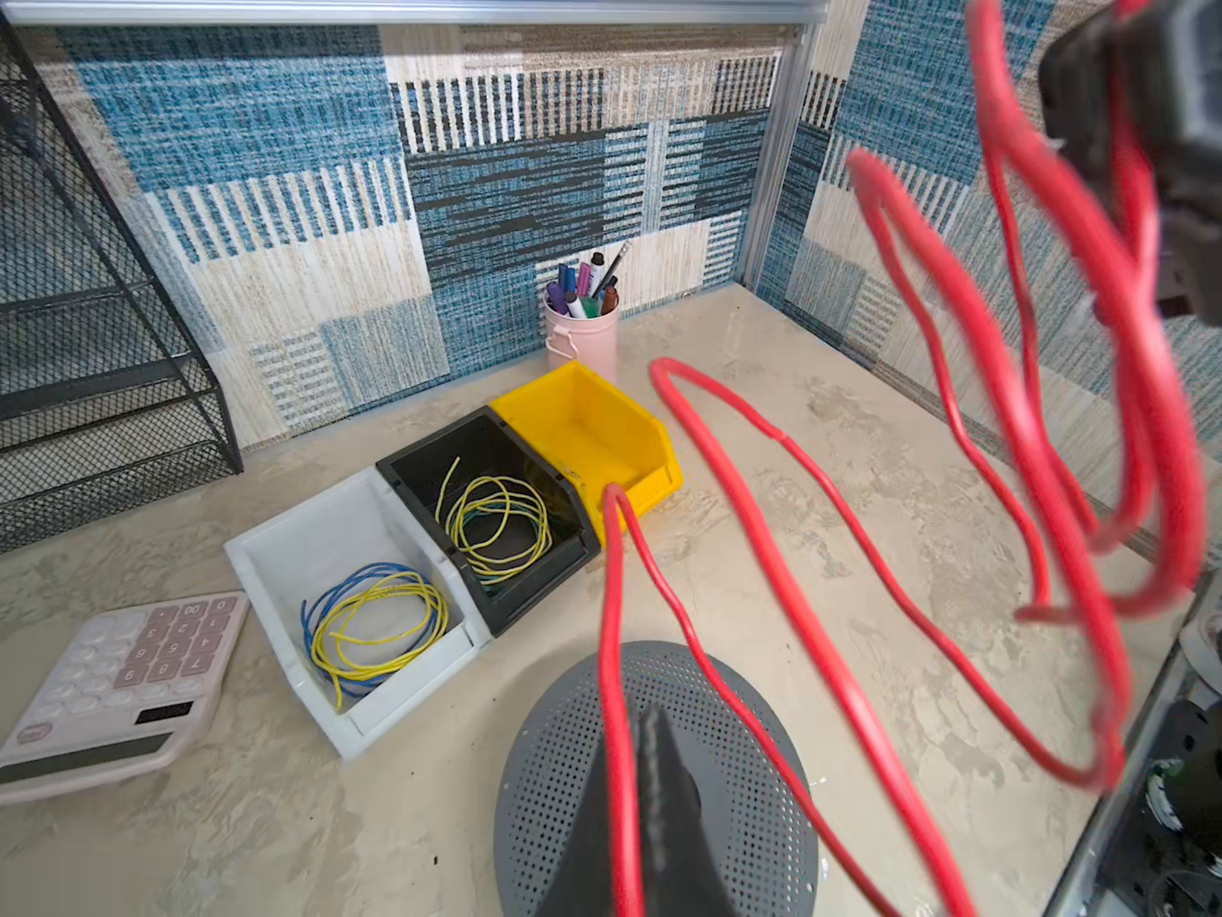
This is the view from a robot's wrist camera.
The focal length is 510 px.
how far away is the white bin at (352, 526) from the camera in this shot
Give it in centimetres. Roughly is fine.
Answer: 47
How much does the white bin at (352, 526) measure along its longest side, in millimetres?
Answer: 188
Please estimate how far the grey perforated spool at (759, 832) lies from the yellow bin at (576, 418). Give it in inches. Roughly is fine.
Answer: 17
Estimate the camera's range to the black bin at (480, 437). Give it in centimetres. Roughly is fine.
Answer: 53
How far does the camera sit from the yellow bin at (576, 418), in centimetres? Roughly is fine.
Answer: 63
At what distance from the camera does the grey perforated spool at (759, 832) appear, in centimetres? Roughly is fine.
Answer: 32
